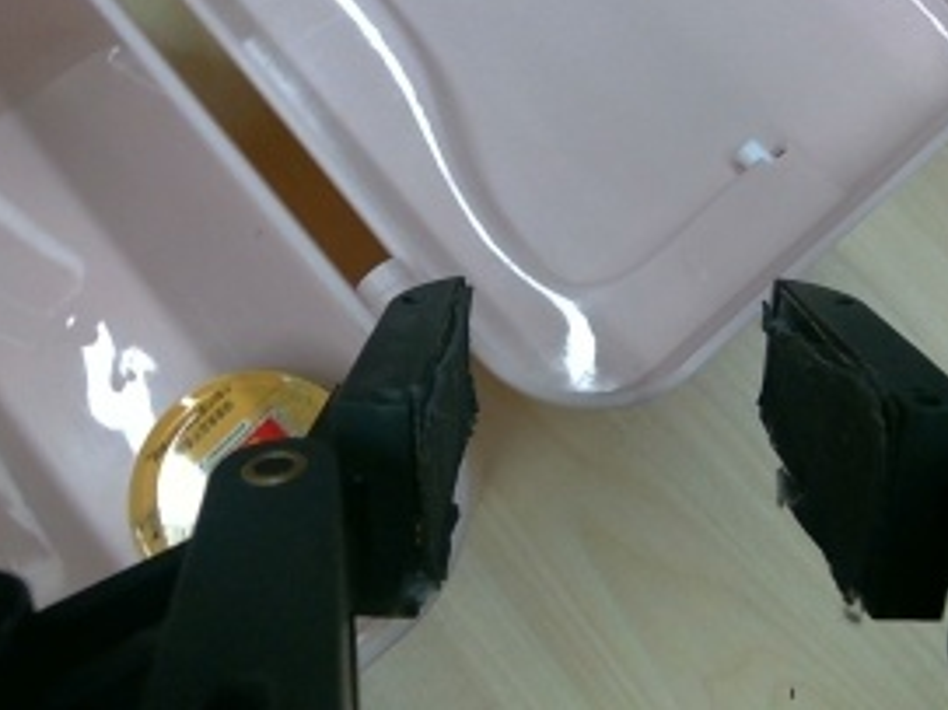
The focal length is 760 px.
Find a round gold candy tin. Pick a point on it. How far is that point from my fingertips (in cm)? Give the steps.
Where the fingertips would meet: pixel (611, 333), depth ≈ 11.2 cm
Round gold candy tin: pixel (257, 403), depth ≈ 21.9 cm
Forward = object depth − fingertip depth = 21.9 − 11.2 = 10.7 cm
Right of the fingertips ≈ -9.4 cm
Down from the fingertips ≈ 2.7 cm
Total distance = √(forward² + right² + down²) = √(10.7² + (-9.4)² + 2.7²) = 14.5 cm
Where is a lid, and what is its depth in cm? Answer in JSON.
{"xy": [610, 75], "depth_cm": 17.5}
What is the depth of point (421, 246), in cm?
14.0
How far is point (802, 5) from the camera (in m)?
0.186
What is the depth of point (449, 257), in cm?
14.4
